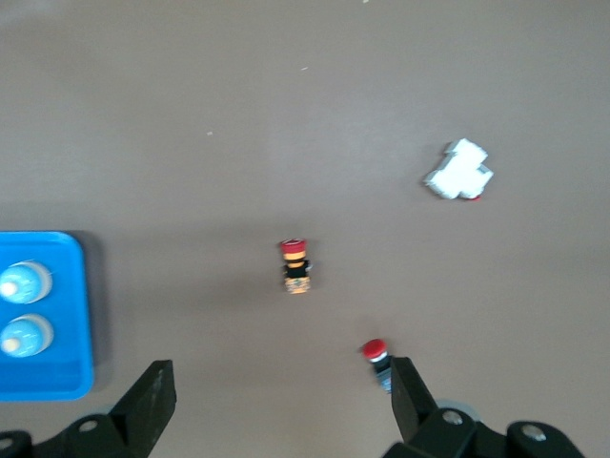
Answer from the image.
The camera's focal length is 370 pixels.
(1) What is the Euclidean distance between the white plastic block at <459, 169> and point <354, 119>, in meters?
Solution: Estimated: 0.167 meters.
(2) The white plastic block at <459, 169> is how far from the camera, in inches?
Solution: Maybe 20.5 inches.
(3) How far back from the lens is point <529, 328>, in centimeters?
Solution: It's 58.7 centimeters away.
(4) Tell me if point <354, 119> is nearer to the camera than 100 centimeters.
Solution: Yes
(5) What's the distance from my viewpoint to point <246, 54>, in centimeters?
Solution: Its depth is about 53.0 centimeters.
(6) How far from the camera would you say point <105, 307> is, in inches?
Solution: It's 22.8 inches away.
